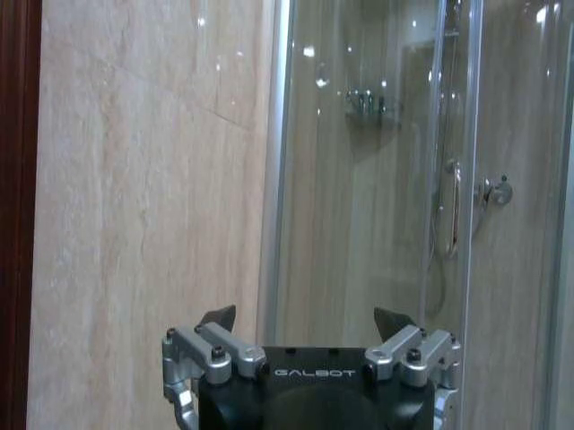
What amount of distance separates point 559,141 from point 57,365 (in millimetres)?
1643

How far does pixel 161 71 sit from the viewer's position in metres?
0.47

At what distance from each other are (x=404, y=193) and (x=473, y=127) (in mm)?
177

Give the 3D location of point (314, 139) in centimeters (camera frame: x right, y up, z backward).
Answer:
(6.0, 15.1, -74.3)

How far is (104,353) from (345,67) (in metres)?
0.65

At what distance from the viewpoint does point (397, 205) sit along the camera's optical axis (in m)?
0.65

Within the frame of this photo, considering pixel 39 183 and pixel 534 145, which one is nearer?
pixel 39 183

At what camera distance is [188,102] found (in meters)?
0.53

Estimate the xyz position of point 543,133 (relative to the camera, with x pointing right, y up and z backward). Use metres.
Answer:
(1.058, 0.266, -1.221)

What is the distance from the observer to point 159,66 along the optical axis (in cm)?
46.9

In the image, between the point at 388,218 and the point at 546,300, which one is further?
the point at 546,300

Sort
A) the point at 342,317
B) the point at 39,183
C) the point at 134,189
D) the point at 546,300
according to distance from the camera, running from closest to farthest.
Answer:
the point at 39,183, the point at 134,189, the point at 342,317, the point at 546,300

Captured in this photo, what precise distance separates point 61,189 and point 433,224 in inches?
25.03

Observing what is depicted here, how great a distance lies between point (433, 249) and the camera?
2.009 feet

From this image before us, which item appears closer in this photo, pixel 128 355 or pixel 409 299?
pixel 128 355

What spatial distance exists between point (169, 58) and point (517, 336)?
1.51m

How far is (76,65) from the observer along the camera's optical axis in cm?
36.6

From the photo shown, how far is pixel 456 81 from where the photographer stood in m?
0.61

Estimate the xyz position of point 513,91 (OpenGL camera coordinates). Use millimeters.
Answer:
(972, 415, -1269)

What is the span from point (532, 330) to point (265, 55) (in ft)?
4.42

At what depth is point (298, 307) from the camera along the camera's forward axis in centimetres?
74.4

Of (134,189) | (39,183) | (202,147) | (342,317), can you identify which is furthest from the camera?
(342,317)

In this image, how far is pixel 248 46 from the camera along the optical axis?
672mm
